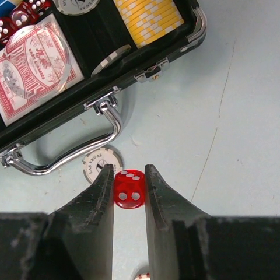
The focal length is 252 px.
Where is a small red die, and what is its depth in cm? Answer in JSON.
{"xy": [129, 188], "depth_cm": 13.4}
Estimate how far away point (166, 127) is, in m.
0.223
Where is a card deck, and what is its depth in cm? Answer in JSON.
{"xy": [30, 67], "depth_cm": 22.0}
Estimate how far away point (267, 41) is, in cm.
19.9
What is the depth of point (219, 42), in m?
0.207
